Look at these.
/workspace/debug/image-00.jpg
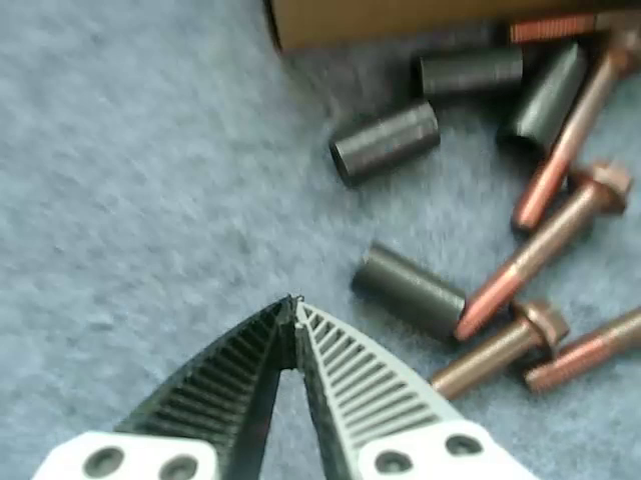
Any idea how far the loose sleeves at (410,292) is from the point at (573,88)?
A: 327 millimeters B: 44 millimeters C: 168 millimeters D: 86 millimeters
D
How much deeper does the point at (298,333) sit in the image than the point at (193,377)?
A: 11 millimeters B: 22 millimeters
B
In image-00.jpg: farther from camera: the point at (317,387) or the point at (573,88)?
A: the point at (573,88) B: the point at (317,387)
A
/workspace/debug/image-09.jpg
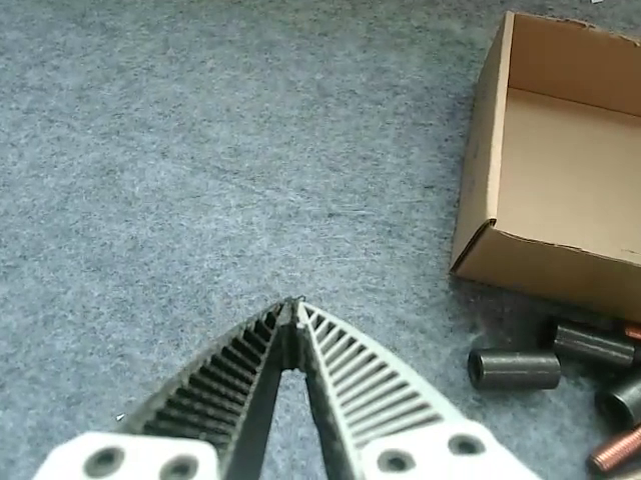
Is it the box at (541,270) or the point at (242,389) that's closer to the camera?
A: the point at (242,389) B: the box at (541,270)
A
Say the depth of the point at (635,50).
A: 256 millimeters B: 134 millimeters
A
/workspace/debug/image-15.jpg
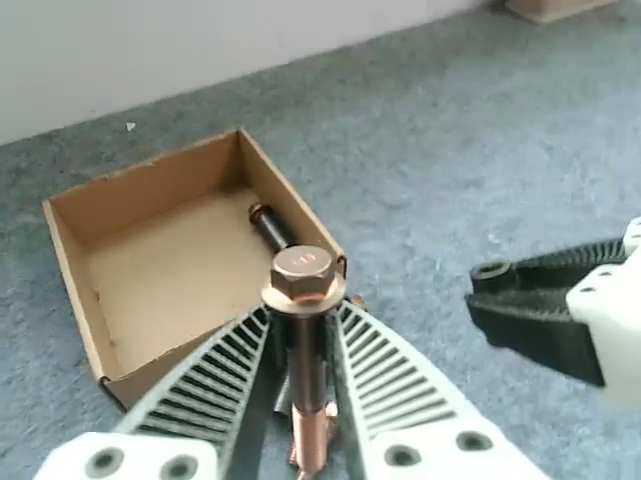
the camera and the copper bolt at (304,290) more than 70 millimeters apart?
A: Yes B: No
A
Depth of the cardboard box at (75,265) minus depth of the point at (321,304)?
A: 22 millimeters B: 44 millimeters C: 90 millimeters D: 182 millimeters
D
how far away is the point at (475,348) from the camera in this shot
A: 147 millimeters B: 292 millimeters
B
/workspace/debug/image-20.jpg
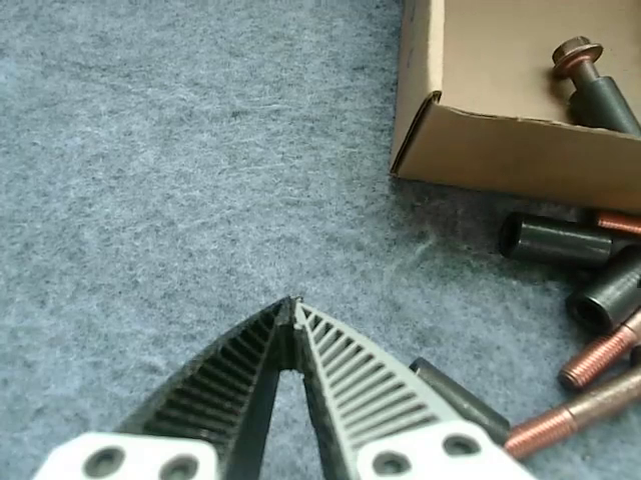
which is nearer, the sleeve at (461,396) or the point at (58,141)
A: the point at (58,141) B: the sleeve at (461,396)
B
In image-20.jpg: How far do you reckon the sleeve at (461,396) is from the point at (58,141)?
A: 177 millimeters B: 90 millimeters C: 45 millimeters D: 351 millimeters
A
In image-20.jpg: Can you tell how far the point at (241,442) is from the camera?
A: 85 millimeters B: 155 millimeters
A
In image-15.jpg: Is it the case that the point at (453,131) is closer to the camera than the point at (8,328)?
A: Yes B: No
B
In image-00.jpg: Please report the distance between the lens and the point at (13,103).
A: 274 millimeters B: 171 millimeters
B
